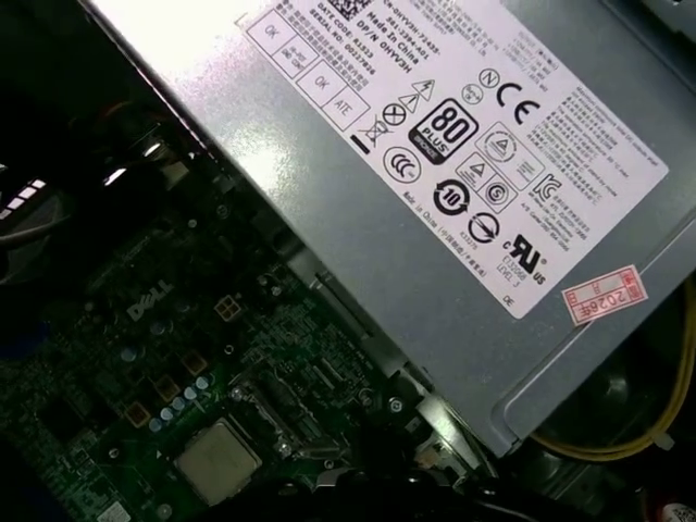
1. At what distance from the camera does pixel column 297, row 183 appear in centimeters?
8.2 cm
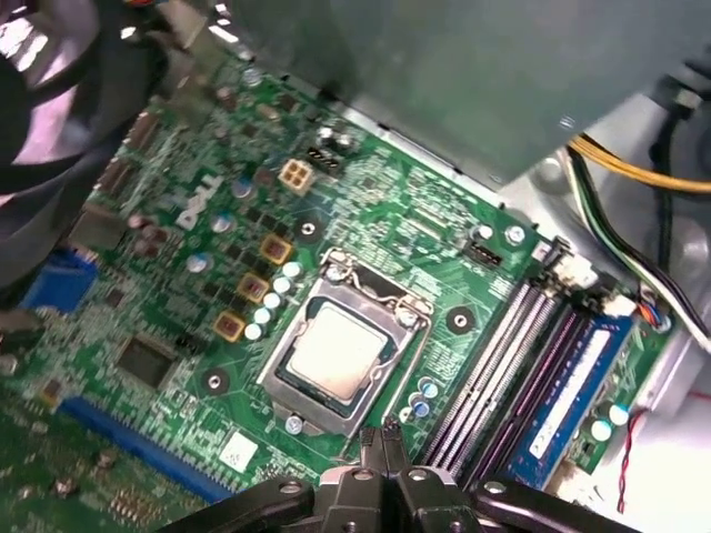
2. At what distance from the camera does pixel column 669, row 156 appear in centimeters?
19.9 cm
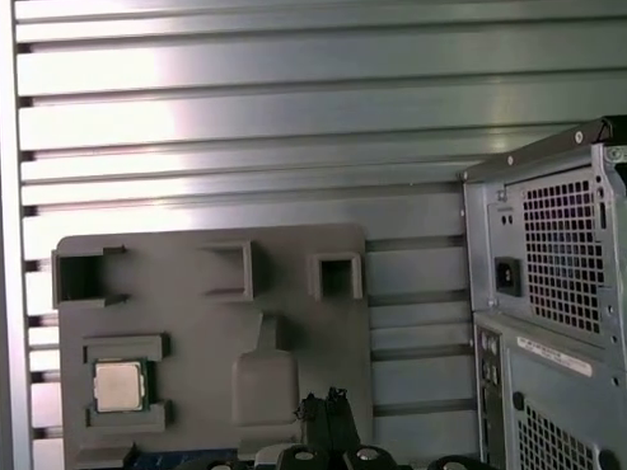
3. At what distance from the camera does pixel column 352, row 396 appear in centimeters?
36.2 cm
